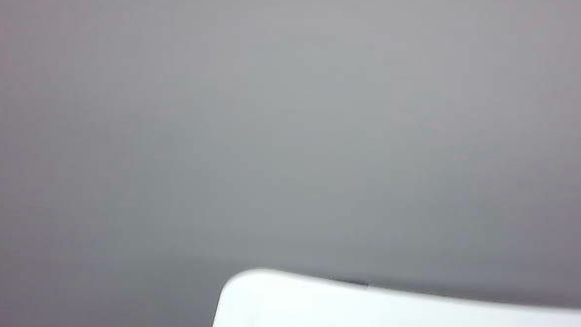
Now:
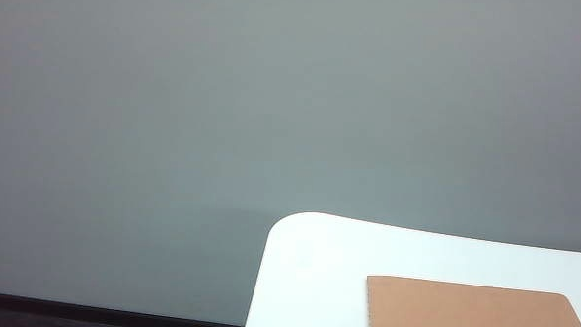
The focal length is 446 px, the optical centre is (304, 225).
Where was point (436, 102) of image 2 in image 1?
[377, 159]
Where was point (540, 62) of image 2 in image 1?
[465, 128]
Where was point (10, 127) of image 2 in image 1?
out of view
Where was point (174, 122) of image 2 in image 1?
[130, 173]
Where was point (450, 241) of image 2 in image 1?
[386, 296]
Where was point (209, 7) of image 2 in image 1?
[167, 71]
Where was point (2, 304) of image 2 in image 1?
out of view
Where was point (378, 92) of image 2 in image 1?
[325, 150]
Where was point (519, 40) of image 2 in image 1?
[446, 109]
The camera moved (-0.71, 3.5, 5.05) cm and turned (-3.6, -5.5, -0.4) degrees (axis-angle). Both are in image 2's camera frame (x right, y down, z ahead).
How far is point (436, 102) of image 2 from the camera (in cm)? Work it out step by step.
Same point in image 1: (377, 159)
Lens distortion: small
Corrected for the turn = (377, 159) rotated by (3.6, 5.5, 0.4) degrees = (424, 129)
Shift in y = 129 - 102 = 27 px
Pixels from centre = 129 - 225 = -96 px
Depth = (focal length * move down - pixels from centre * move ahead) / shift = (446 * 3.5 - (-96) * 5.05) / 27 = (1561 - (-484.8)) / 27 = 2045.8 / 27 = 75.8 cm
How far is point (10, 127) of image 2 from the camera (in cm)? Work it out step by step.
Same point in image 1: out of view, so can't triangulate
Estimated depth ~ 90.5 cm
